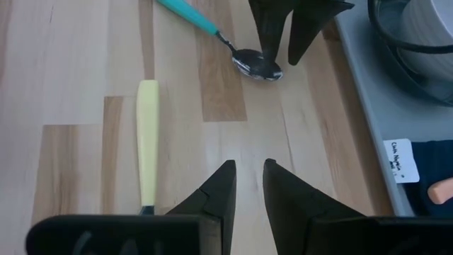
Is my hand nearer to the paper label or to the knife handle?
knife handle
